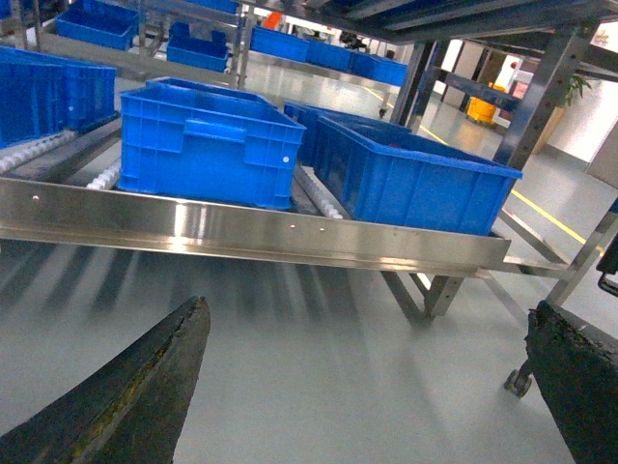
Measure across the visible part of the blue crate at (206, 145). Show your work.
Real span ≈ 28.0 cm
Edges: (123, 135), (295, 156)
Apparent span = √((295 - 123)² + (156 - 135)²) = 173 px
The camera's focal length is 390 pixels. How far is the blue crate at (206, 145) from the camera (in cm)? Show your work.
Depth = focal length · real span / apparent span = 390 · 28.0 / 173 = 63.1 cm
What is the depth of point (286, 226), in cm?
67.7
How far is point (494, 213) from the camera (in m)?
0.783
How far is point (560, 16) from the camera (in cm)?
71.3
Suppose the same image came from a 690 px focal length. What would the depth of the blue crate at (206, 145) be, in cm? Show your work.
Depth = focal length · real span / apparent span = 690 · 28.0 / 173 = 111.7 cm
